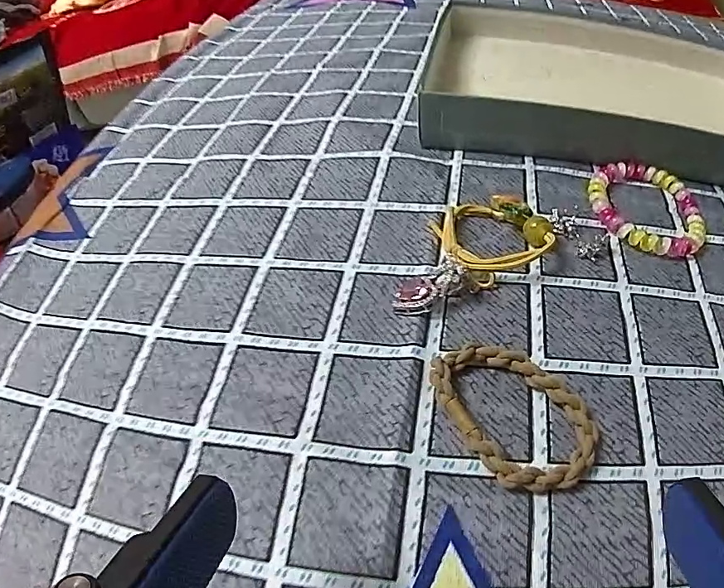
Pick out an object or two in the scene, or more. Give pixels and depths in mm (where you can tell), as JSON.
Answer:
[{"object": "pastel bead bracelet", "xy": [647, 208]}, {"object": "braided tan bracelet", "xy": [512, 417]}, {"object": "shallow grey tray", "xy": [624, 137], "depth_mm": 243}, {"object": "yellow cord bracelet", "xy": [500, 239]}, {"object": "pink pendant", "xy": [417, 293], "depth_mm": 199}]

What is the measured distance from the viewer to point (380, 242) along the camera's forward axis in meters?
0.231

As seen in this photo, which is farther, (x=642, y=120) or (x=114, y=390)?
(x=642, y=120)

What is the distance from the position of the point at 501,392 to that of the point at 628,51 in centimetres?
37.7

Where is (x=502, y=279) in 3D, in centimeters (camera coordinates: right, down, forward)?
(5.9, -0.6, 20.9)

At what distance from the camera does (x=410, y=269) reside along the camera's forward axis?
8.55 inches

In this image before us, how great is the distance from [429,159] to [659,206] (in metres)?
0.128

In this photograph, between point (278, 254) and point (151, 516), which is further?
point (278, 254)

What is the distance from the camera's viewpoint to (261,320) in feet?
0.677

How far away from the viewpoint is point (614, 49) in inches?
14.99

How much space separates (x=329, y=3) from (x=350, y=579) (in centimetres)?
57.7

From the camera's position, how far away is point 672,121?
0.964ft

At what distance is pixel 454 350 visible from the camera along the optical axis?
7.36 inches

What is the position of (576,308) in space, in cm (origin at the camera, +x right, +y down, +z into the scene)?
(8.6, 0.5, 19.4)

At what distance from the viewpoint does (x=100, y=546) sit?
14.5cm

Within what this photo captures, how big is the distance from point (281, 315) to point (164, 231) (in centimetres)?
9.6

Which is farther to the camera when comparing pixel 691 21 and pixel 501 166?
pixel 691 21

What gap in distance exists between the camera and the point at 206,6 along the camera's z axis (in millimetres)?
1022
